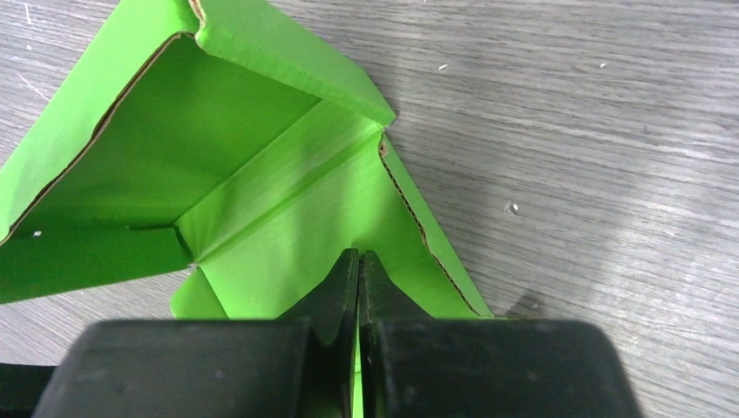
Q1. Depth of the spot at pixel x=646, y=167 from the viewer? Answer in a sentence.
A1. I'd estimate 11cm.

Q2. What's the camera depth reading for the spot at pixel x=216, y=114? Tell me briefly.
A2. About 12cm from the camera.

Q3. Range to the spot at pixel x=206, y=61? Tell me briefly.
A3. Approximately 10cm.

